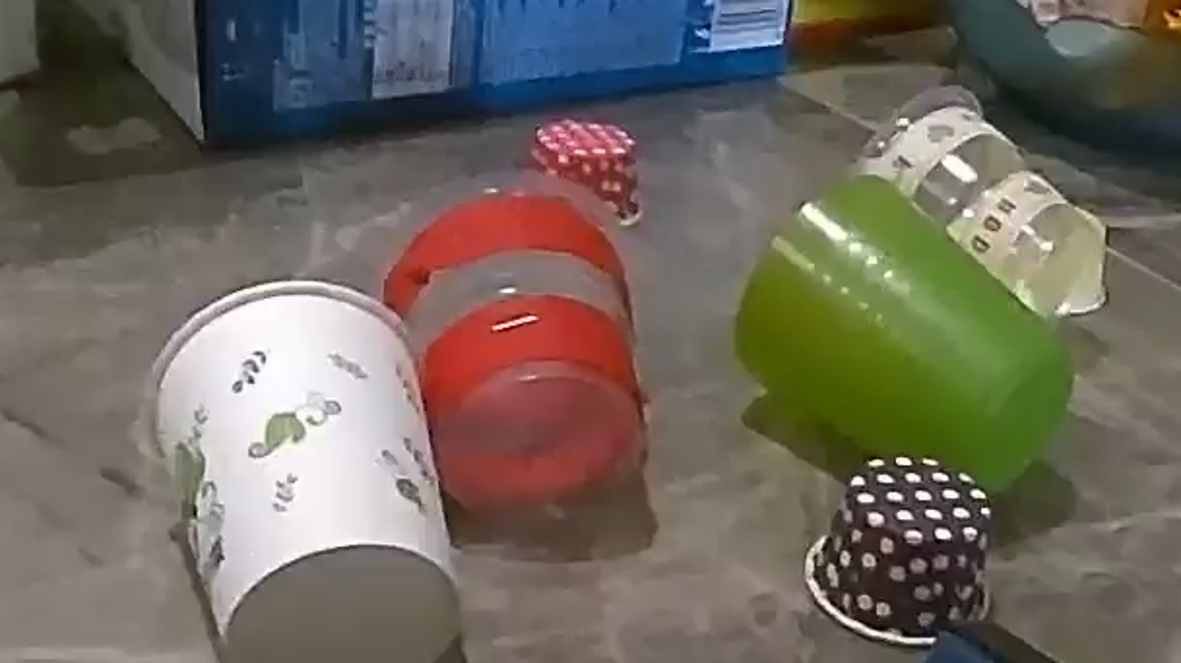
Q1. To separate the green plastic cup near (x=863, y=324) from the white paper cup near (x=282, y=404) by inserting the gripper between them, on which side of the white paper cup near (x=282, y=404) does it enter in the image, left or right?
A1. Right

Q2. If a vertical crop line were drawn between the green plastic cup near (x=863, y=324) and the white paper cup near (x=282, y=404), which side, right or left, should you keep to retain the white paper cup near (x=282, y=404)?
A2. Left

